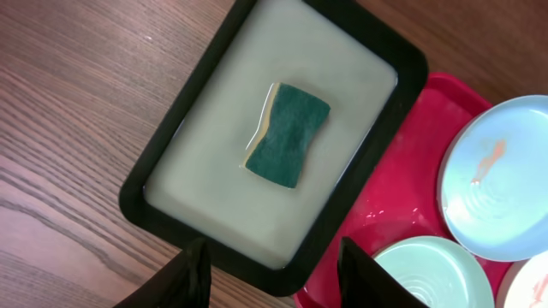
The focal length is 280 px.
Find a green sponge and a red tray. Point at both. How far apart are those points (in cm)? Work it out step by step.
Green sponge: pixel (295, 111), depth ≈ 25.6 cm
Red tray: pixel (392, 216), depth ≈ 30.8 cm
Offset in the image plane ≈ 15.6 cm
Depth offset = 30.8 - 25.6 = 5.2 cm
Total distance = sqrt(offset in the image plane^2 + depth offset^2) = sqrt(15.6^2 + 5.2^2) = 16.4 cm
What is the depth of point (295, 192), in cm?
28.9
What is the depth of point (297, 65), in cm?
28.2
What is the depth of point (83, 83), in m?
0.258
